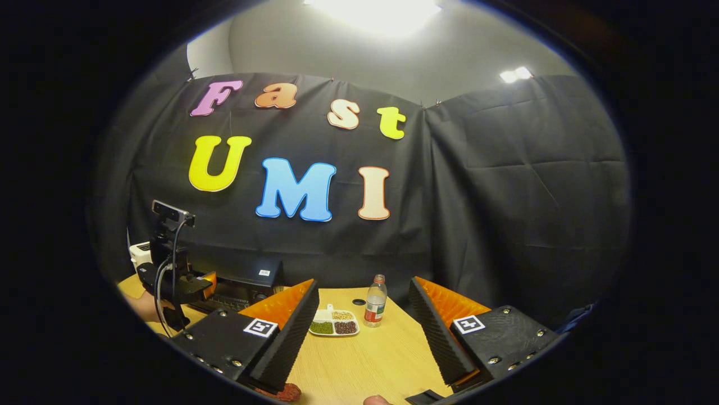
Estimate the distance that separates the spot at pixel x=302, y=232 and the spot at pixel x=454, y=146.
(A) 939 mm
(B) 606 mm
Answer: A
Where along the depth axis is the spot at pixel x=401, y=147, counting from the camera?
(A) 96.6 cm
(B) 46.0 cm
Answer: A
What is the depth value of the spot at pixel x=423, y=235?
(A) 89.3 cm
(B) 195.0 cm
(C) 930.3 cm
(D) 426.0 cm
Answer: A
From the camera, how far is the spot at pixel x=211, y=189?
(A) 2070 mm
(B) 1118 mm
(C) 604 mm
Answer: C
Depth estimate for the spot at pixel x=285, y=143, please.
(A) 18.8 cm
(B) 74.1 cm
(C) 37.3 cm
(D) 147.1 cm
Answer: B
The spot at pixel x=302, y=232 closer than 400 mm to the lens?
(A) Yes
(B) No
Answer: B
